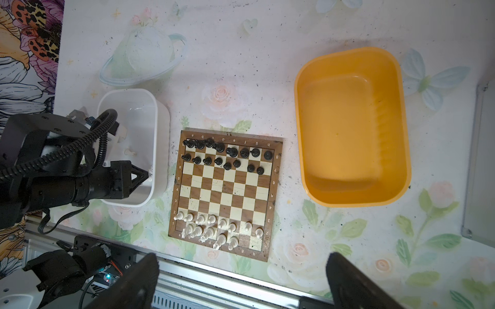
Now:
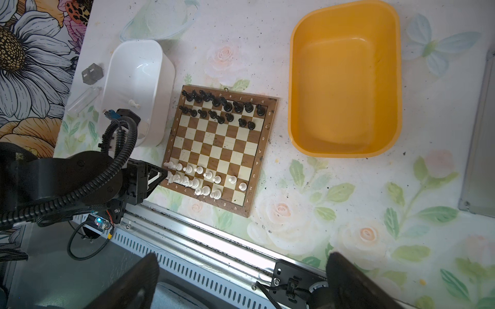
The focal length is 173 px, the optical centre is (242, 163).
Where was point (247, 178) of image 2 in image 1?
[262, 224]
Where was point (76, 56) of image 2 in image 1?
[50, 96]
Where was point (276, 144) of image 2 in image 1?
[286, 185]
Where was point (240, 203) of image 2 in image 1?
[258, 248]
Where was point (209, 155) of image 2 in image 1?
[219, 203]
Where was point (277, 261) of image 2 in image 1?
[300, 299]
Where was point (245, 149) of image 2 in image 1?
[256, 194]
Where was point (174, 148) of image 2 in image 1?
[181, 197]
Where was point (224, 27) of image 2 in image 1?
[216, 65]
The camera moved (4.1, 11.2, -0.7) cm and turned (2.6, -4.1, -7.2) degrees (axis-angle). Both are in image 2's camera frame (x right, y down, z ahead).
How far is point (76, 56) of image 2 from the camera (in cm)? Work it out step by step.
In image 1: (50, 96)
Lens distortion: small, but non-square pixels can throw off triangulation
Estimated depth ≈ 63.0 cm
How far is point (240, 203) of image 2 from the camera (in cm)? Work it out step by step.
In image 1: (258, 248)
Lens distortion: small, but non-square pixels can throw off triangulation
Estimated depth ≈ 36.4 cm
